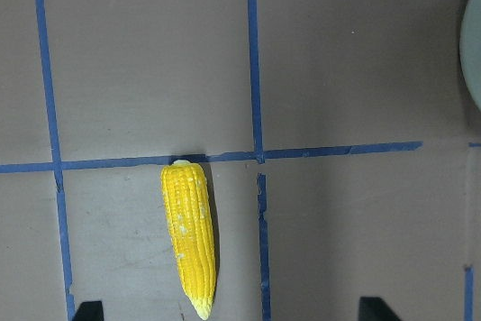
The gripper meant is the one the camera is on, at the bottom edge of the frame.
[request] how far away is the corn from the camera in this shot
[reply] 45.5 cm
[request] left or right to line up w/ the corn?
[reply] left
